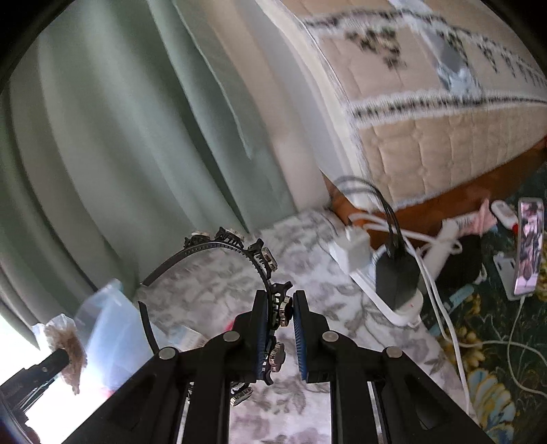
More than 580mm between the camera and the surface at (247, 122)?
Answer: no
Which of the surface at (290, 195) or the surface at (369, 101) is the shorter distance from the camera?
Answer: the surface at (369, 101)
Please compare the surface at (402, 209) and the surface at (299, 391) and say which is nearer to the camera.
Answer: the surface at (299, 391)
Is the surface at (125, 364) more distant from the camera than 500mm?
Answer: no
